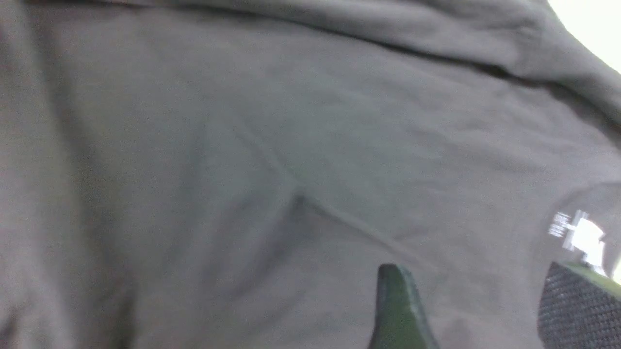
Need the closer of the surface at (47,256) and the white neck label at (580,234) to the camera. the surface at (47,256)
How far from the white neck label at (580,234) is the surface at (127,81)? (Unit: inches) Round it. 13 inches
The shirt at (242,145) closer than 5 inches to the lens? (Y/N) N
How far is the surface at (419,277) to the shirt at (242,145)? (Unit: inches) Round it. 6 inches
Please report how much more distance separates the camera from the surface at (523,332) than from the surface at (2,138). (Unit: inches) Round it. 2 inches
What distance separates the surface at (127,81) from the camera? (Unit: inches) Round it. 11 inches
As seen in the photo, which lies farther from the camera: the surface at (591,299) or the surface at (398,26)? the surface at (398,26)
